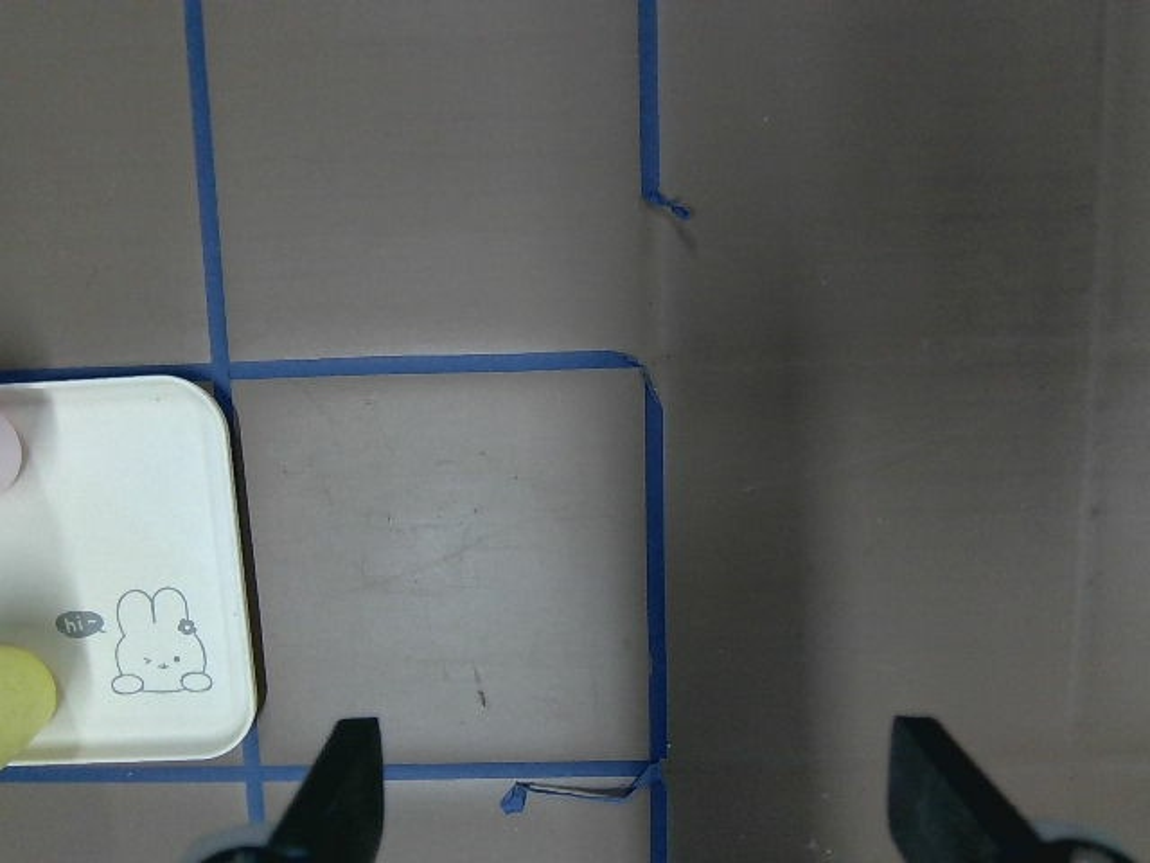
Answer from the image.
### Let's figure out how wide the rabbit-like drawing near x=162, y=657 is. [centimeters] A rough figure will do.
Close to 5 cm.

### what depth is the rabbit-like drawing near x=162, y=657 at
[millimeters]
Depth: 487 mm.

